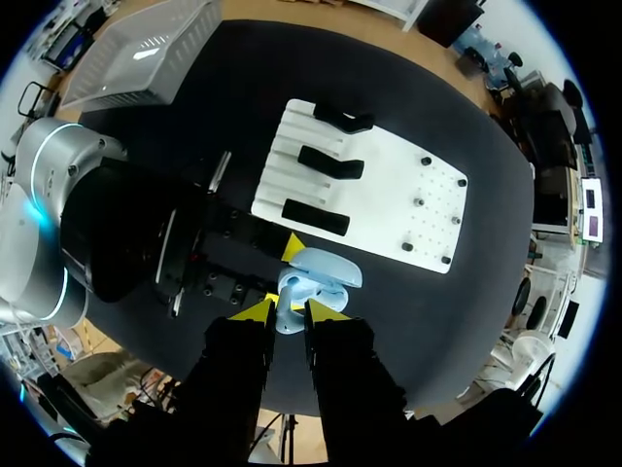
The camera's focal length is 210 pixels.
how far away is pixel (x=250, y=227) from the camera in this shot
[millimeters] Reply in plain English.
The depth of pixel (x=250, y=227) is 133 millimeters.

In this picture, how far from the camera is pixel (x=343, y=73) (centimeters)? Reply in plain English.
The estimated depth of pixel (x=343, y=73) from the camera is 23.2 centimeters.

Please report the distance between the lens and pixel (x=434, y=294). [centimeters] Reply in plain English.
The estimated depth of pixel (x=434, y=294) from the camera is 25.8 centimeters.

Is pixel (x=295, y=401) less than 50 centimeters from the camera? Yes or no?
Yes.

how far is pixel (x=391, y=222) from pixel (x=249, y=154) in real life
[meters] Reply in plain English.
In the real scene, pixel (x=249, y=154) and pixel (x=391, y=222) are separated by 0.195 meters, point to point.

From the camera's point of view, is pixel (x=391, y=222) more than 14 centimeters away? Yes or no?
Yes.

